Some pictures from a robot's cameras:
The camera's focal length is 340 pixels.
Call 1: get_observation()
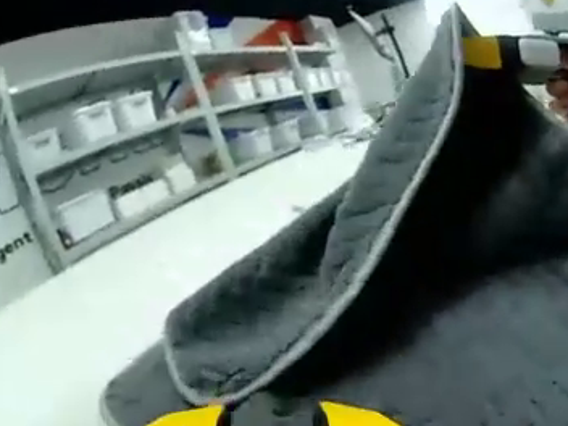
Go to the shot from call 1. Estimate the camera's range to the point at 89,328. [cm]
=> 35 cm
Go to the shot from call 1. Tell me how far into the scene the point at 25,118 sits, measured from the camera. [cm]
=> 200 cm
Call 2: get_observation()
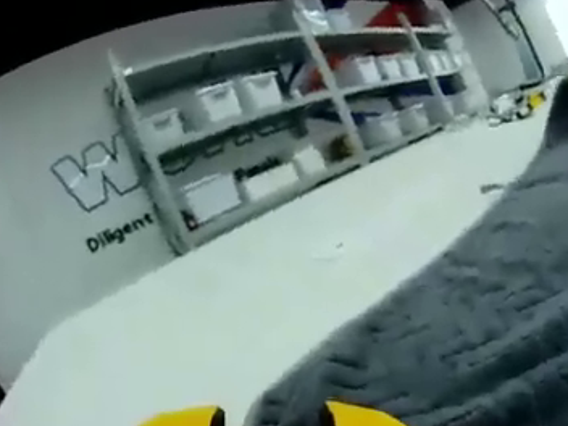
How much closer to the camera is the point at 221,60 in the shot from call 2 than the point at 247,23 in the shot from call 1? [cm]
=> 176 cm
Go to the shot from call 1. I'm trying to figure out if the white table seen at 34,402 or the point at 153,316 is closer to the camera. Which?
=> the white table seen at 34,402
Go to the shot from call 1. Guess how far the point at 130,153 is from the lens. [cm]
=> 273 cm
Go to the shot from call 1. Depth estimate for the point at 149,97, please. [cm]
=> 224 cm
